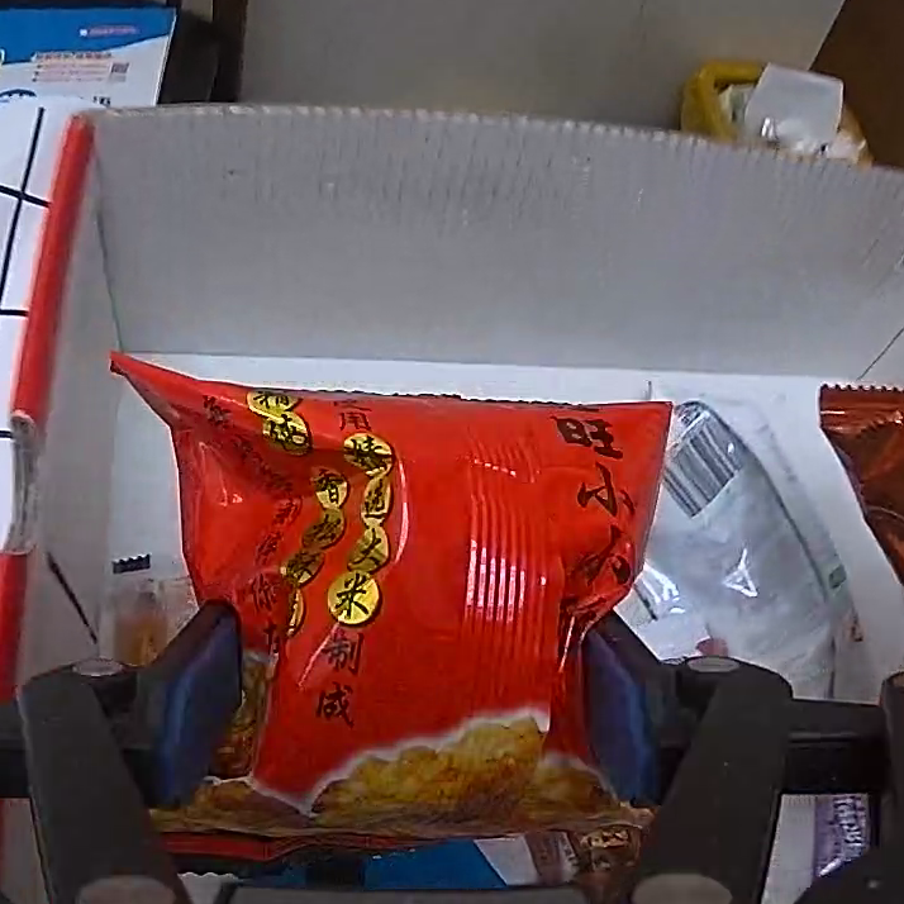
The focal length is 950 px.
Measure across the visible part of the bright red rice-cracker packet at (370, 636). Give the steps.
Physical size ≈ 6.5 cm
Opposite edges: (352, 845), (391, 396)
Apparent size = sqrt((391 - 352)^2 + (845 - 396)^2) = 451 px
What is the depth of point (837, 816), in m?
0.245
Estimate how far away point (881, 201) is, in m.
0.256
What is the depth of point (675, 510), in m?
0.267
